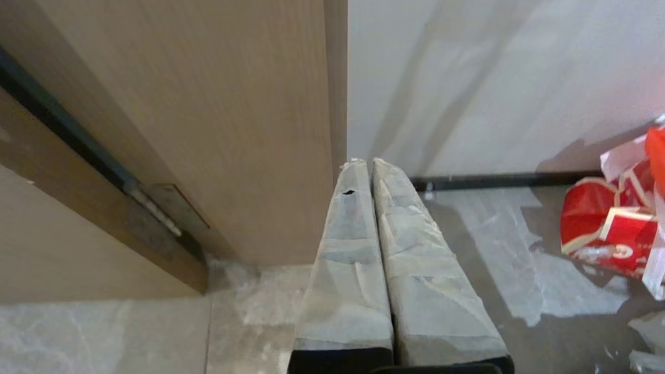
Where along the depth axis is the spot at pixel (x=571, y=293), counting from the camera? A rough figure will do. -> 30 in
What distance separates the spot at pixel (x=31, y=208) from the camera? A rough figure will do. -> 15 in
depth of the spot at pixel (x=248, y=332)
A rough figure will do. -> 29 in
